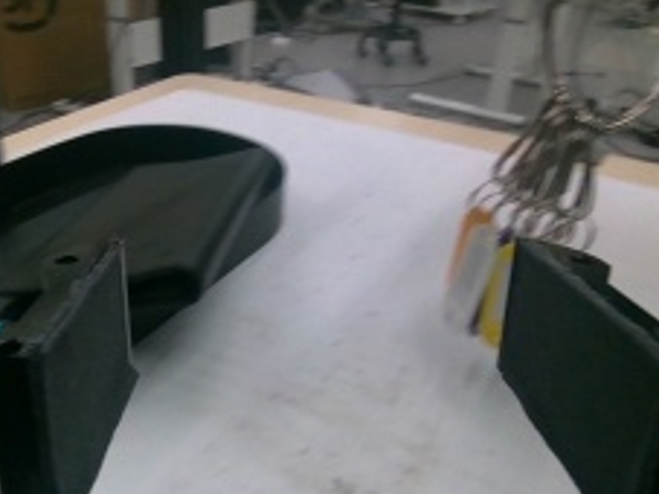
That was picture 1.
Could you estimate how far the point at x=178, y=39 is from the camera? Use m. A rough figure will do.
1.4 m
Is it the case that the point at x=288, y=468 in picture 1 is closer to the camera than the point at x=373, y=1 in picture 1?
yes
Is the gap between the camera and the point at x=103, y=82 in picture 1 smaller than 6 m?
yes
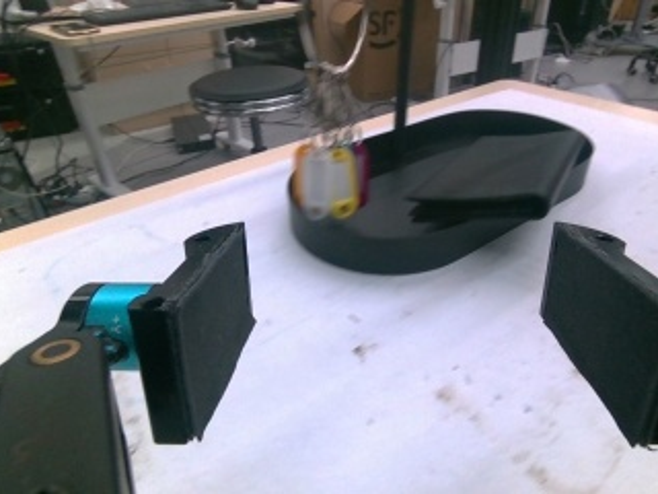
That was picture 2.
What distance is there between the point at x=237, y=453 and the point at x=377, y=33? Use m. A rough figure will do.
2.6 m
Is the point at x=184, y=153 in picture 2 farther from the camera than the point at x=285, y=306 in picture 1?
yes
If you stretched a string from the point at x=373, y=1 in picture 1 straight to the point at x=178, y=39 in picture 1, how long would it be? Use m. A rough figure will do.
3.3 m
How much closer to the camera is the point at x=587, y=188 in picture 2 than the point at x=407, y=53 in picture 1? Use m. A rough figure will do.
3.2 m
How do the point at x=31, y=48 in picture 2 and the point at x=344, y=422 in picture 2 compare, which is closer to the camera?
the point at x=344, y=422 in picture 2
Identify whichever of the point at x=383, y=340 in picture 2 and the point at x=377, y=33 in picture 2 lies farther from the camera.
the point at x=377, y=33 in picture 2
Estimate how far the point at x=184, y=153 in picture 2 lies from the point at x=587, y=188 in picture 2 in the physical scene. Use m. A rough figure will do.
2.0 m
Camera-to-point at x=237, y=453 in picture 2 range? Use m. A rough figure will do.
0.2 m
